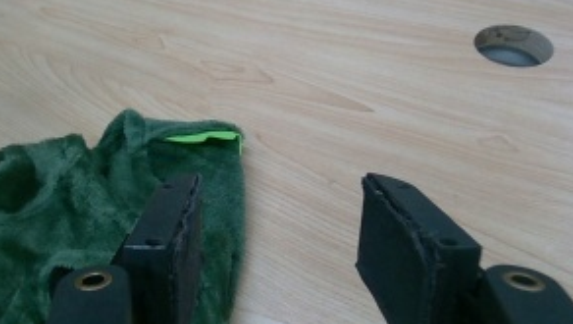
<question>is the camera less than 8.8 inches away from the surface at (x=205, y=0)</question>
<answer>no</answer>
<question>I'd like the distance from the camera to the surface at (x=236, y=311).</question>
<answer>approximately 19.3 centimeters</answer>
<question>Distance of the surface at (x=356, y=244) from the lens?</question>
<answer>approximately 21.4 centimeters</answer>
